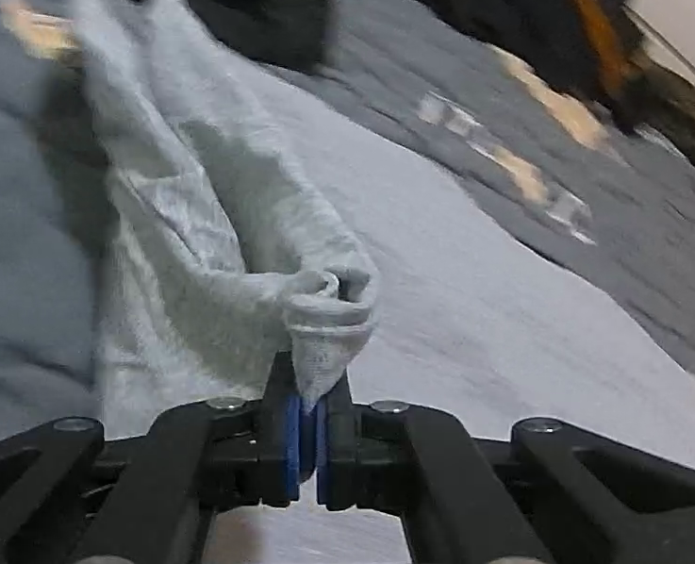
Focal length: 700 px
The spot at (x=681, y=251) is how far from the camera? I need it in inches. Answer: 30.1 in
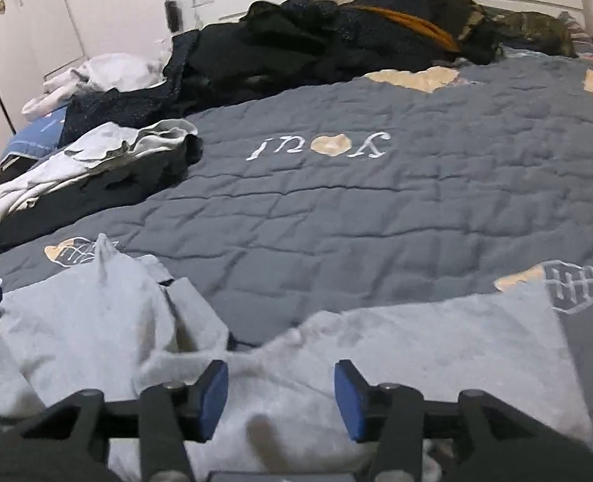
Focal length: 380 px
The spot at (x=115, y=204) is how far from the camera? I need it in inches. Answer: 20.2 in
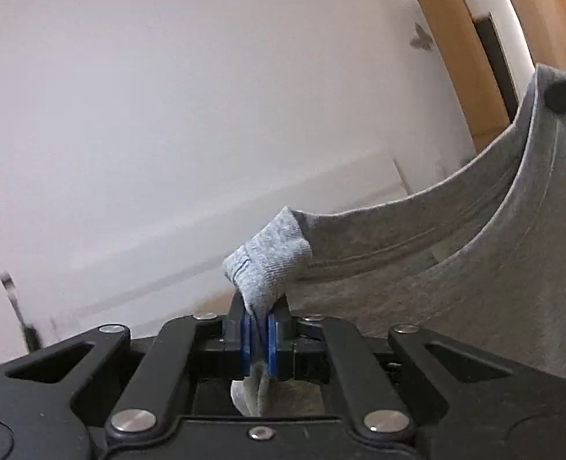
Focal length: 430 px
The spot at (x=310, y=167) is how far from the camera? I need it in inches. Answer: 82.6 in
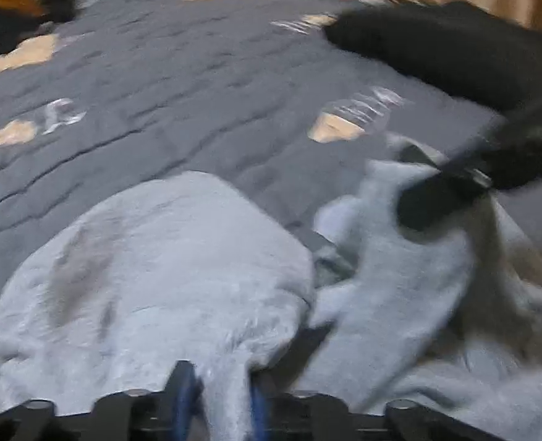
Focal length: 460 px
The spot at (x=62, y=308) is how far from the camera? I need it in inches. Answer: 7.9 in
